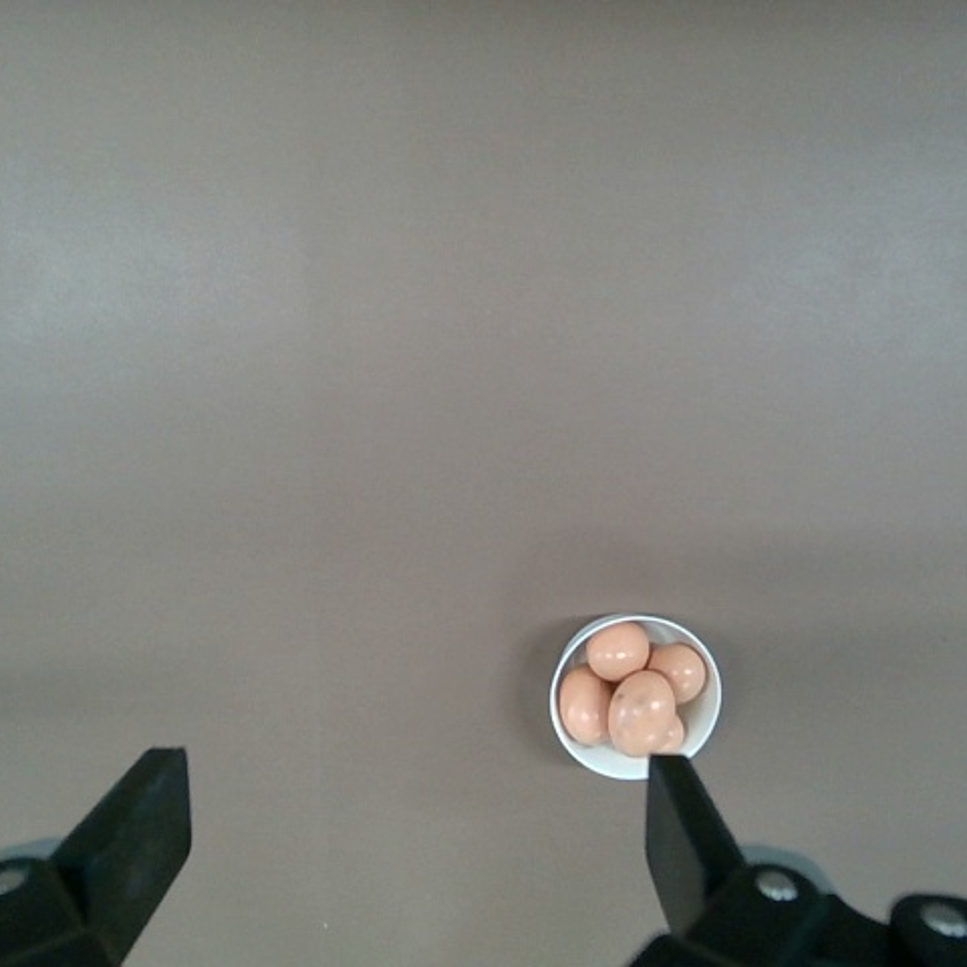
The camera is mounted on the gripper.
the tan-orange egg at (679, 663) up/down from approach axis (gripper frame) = 11 cm down
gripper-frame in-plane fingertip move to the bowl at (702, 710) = 17 cm right; 14 cm down
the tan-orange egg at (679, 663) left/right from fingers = 16 cm right
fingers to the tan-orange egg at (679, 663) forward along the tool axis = 36 cm
